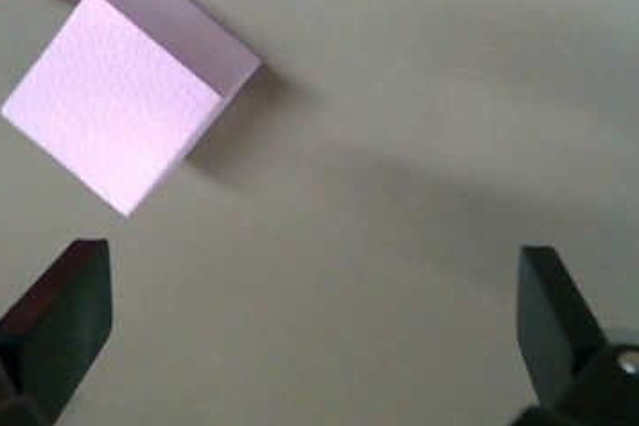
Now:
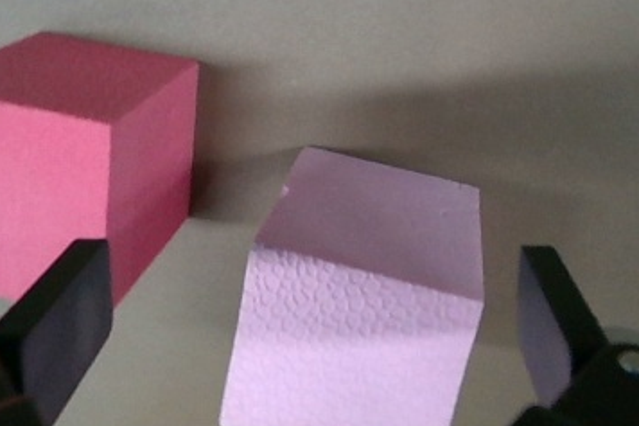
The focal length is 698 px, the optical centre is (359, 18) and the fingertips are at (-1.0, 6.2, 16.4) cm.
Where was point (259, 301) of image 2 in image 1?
[74, 32]
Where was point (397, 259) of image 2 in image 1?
[181, 51]
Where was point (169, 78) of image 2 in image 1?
out of view
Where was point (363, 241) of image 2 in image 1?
[165, 32]
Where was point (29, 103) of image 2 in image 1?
out of view
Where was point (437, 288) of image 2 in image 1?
[197, 76]
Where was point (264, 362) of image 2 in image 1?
[56, 77]
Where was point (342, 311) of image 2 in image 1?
[127, 63]
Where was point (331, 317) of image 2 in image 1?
[117, 64]
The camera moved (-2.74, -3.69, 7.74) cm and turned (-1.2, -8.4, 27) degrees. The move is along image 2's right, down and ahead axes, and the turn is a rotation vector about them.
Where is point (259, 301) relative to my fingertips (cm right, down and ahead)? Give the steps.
Match in image 1: (74, 32)
Lens distortion: small
With the camera's turn undone = (74, 32) rotated by (1.2, 8.4, -27) degrees = (216, 117)
Disparity in y = 117 - 301 = -184 px
Pixels from centre = 117 - 18 = 99 px
Depth = (focal length * move down - pixels from centre * move ahead) / disparity = (698 * (-3.69) - 99 * 7.74) / (-184) = (-2575.62 - 766.26) / (-184) = -3341.88 / (-184) = 18.2 cm
Right of the camera = (x - centre x) * depth / focal length = (259 - 359) * 18.2 / 698 = -2.6 cm
Down from the camera = (y - centre y) * depth / focal length = (301 - 18) * 18.2 / 698 = 7.4 cm
From the fingertips = (right, down, depth) - fingertips = (-2.6, 7.4, 18.2) - (-1.0, 6.2, 16.4) = (-1.6, 1.2, 1.8) cm
Would closing now pinch that exact spot? no
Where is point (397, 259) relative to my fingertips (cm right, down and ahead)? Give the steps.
Match in image 1: (181, 51)
Lens distortion: small
With the camera's turn undone = (181, 51) rotated by (1.2, 8.4, -27) degrees = (313, 88)
Disparity in y = 88 - 259 = -171 px
Pixels from centre = 88 - 18 = 70 px
Depth = (focal length * move down - pixels from centre * move ahead) / disparity = (698 * (-3.69) - 70 * 7.74) / (-171) = (-2575.62 - 541.8) / (-171) = -3117.42 / (-171) = 18.2 cm
Right of the camera = (x - centre x) * depth / focal length = (397 - 359) * 18.2 / 698 = 1.0 cm
Down from the camera = (y - centre y) * depth / focal length = (259 - 18) * 18.2 / 698 = 6.3 cm
From the fingertips = (right, down, depth) - fingertips = (1.0, 6.3, 18.2) - (-1.0, 6.2, 16.4) = (2.0, 0.1, 1.8) cm
Would closing now pinch that exact spot? no
